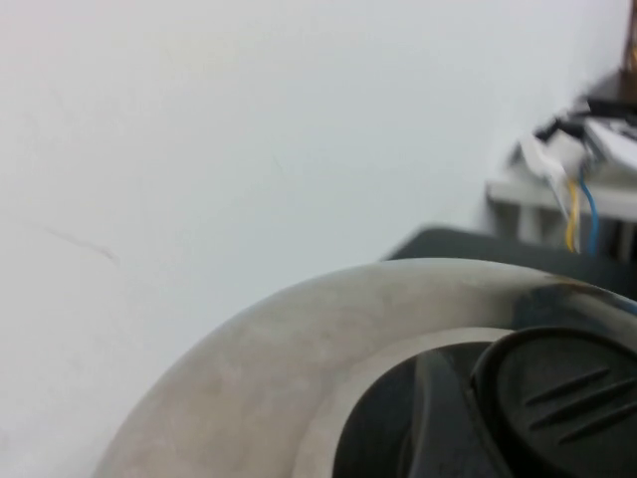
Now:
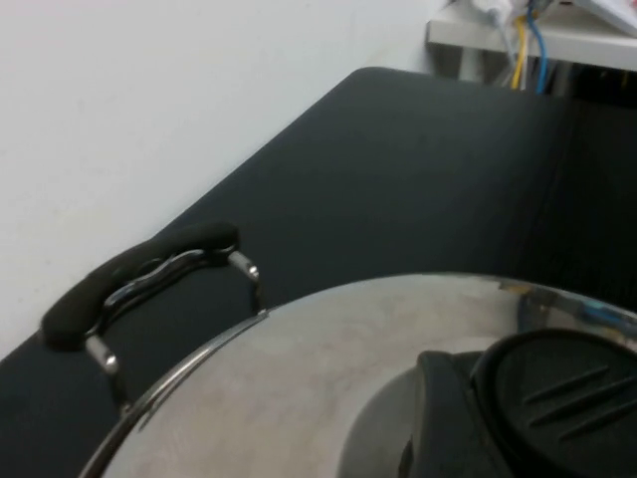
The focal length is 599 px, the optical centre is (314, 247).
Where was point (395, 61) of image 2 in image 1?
[457, 216]
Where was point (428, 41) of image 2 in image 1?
[488, 197]
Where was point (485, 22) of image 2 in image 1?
[539, 183]
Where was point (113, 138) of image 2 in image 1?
[221, 298]
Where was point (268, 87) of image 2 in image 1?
[344, 248]
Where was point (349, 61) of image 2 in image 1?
[415, 221]
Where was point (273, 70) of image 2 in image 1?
[348, 235]
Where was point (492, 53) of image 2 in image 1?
[547, 210]
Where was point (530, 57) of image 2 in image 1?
[582, 215]
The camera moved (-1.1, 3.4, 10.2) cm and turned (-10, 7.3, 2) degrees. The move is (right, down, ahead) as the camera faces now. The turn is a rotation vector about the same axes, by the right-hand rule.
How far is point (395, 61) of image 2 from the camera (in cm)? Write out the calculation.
Same point in image 1: (457, 216)
Lens distortion: small
With the camera's turn undone = (457, 216) rotated by (10, -7.3, -2) degrees = (378, 107)
Shift in y = 107 − 61 = 46 px
Pixels from centre = 107 − 247 = -140 px
Depth = (focal length × move down − pixels from centre × move ahead) ÷ shift = (599 × 3.4 − (-140) × 10.2) ÷ 46 = (2036.6 − (-1428)) ÷ 46 = 3464.6 ÷ 46 = 75.3 cm
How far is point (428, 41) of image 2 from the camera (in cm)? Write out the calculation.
Same point in image 1: (488, 197)
Lens distortion: small
With the camera's turn undone = (488, 197) rotated by (10, -7.3, -2) degrees = (408, 87)
Shift in y = 87 − 41 = 46 px
Pixels from centre = 87 − 247 = -160 px
Depth = (focal length × move down − pixels from centre × move ahead) ÷ shift = (599 × 3.4 − (-160) × 10.2) ÷ 46 = (2036.6 − (-1632)) ÷ 46 = 3668.6 ÷ 46 = 79.8 cm
